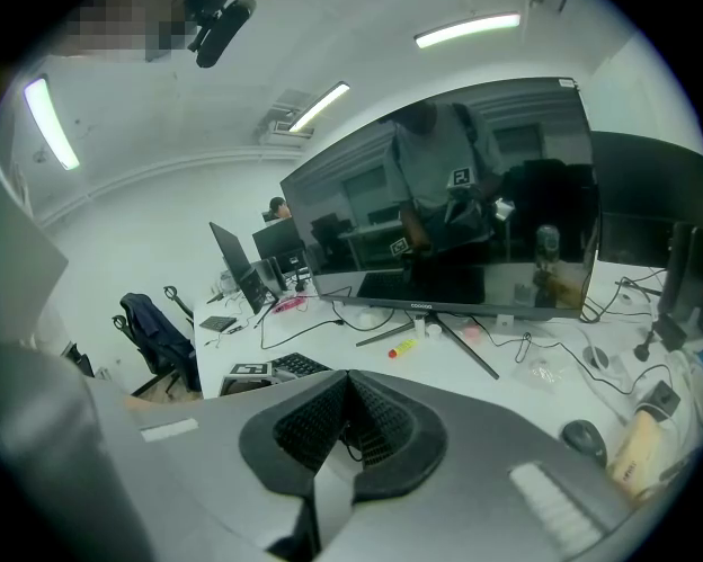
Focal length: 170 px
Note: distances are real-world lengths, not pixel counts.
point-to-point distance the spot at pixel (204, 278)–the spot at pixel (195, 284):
176 mm.
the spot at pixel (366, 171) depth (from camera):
279 mm.
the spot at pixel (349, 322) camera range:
561 mm.
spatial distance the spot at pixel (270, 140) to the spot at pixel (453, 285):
4015 mm.
